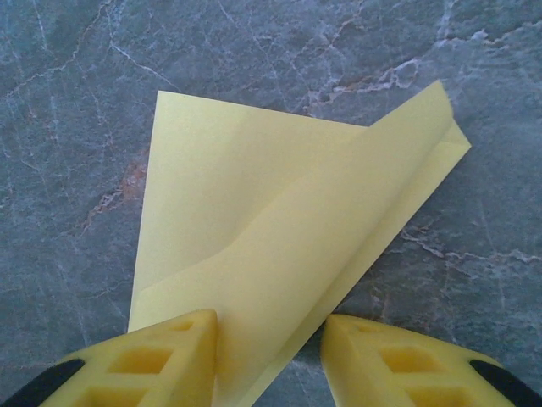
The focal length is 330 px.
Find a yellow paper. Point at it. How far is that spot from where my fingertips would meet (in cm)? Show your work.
Where the fingertips would meet: at (275, 325), depth ≈ 9.3 cm
Yellow paper: at (272, 208), depth ≈ 9.0 cm
Ahead = object depth - fingertip depth = 9.0 - 9.3 = -0.3 cm
Right of the fingertips ≈ -0.1 cm
Down from the fingertips ≈ -3.3 cm
Straight-line distance = sqrt(ahead^2 + right^2 + down^2) = sqrt((-0.3)^2 + (-0.1)^2 + (-3.3)^2) = 3.3 cm
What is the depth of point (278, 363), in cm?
9.5
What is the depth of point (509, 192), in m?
0.074
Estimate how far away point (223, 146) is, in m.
0.094
